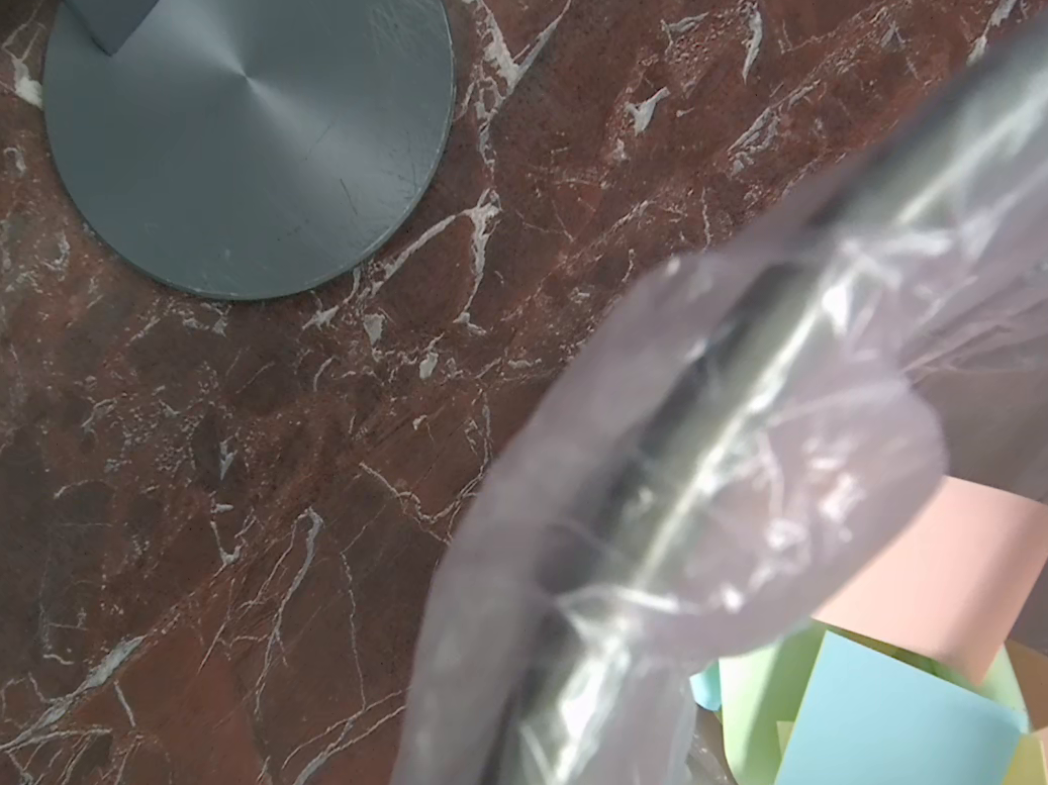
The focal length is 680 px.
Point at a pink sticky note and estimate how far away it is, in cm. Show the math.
Pixel: (936, 595)
Opposite edges: (899, 647), (981, 486)
Size in the image = √((981 − 899)² + (647 − 486)²) = 181 px
True size ≈ 5.2 cm
Depth = focal length × true size / size in the image = 680 × 5.2 / 181 = 19.5 cm
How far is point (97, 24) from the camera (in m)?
0.307
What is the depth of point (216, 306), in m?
0.332
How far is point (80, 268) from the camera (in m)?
0.335
